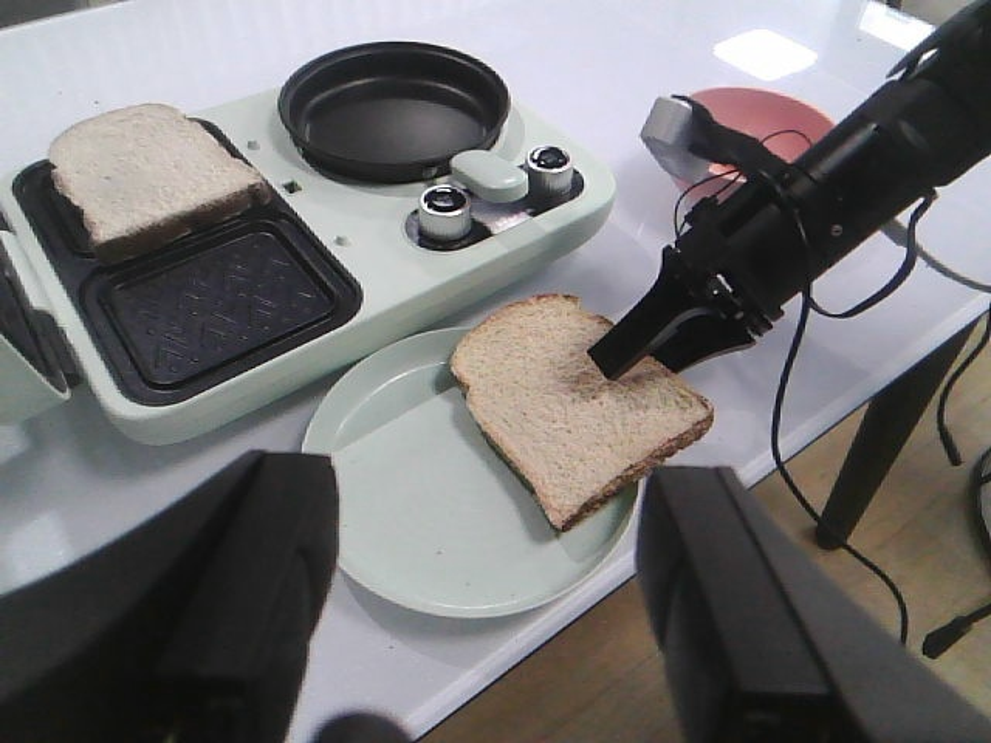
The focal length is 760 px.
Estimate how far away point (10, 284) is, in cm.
39.0
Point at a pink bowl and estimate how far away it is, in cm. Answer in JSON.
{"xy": [759, 112], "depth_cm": 61.7}
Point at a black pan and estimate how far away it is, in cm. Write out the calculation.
Pixel: (380, 112)
Endpoints: (279, 112), (507, 112)
Apparent size = 507 - 279 = 228 px
Physical size ~ 16.2 cm
Distance from the camera = focal length * physical size / apparent size = 760 * 16.2 / 228 = 54.0 cm
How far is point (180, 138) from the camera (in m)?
0.52
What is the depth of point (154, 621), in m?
0.07
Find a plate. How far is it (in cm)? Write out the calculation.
Pixel: (445, 534)
Endpoints: (334, 384), (559, 595)
Apparent size = sqrt((559 - 334)**2 + (595 - 384)**2) = 308 px
Physical size ~ 17.2 cm
Distance from the camera = focal length * physical size / apparent size = 760 * 17.2 / 308 = 42.4 cm
